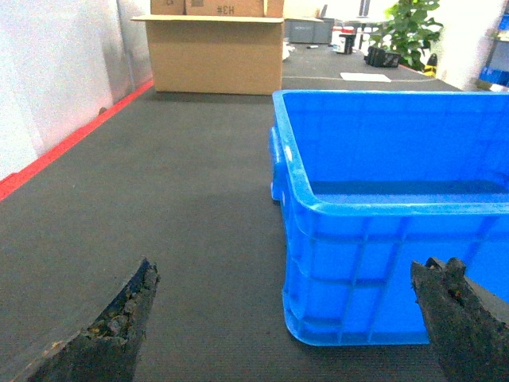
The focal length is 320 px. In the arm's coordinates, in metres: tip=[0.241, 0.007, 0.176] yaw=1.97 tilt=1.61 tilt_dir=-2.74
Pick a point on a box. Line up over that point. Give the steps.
Box: pixel (382, 239)
Spot straight below the gripper: below the image
Error right in the image ≈ 0.086 m
Error up in the image ≈ 0.129 m
Image right, in the arm's axes = (cos(yaw), sin(yaw)) = (cos(1.97), sin(1.97)) = (-0.389, 0.921)
Image up, in the arm's axes = (-sin(yaw), cos(yaw)) = (-0.921, -0.389)
Move = error right · image right + error up · image up = 0.086 · (-0.389, 0.921) + 0.129 · (-0.921, -0.389) = (-0.152, 0.029) m
New position = tip + move = (0.241, 0.007) + (-0.152, 0.029) = (0.089, 0.036) m
Distance to move = √((-0.152)² + 0.029²) = 0.155 m
Lined up before the move (within 0.02 m)? 0.155 ≥ 0.02, so no
